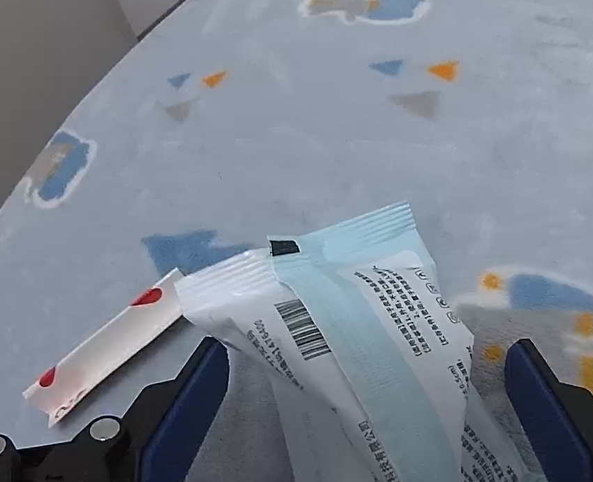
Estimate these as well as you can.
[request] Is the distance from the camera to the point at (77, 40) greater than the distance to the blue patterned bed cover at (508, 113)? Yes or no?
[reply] yes
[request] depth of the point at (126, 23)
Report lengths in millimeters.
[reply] The camera is 699 mm from the point at (126, 23).
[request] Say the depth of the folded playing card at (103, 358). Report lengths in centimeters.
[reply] About 14.0 cm from the camera.
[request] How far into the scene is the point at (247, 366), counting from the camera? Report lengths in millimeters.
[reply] Maybe 137 mm.
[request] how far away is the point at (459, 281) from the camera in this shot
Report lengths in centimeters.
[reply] Roughly 13.0 cm.
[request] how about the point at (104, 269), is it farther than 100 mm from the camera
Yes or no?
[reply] yes
